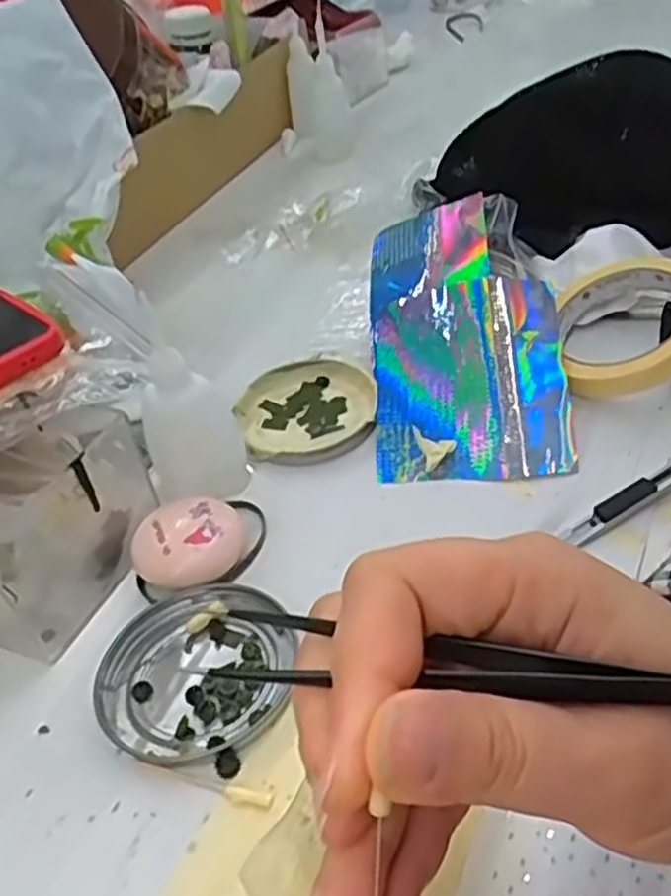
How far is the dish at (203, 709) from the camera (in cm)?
32.6
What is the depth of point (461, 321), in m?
0.435
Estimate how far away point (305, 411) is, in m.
0.441
